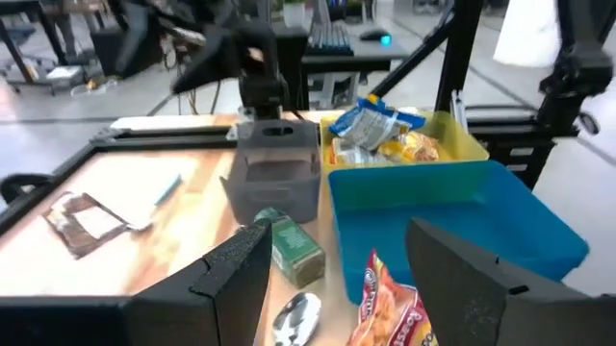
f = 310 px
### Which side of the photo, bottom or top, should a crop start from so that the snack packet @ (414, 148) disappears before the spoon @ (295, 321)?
top

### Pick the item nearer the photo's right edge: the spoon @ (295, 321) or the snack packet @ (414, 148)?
the snack packet

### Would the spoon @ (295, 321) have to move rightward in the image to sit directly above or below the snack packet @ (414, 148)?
yes

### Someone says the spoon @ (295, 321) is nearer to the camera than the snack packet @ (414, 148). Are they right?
yes

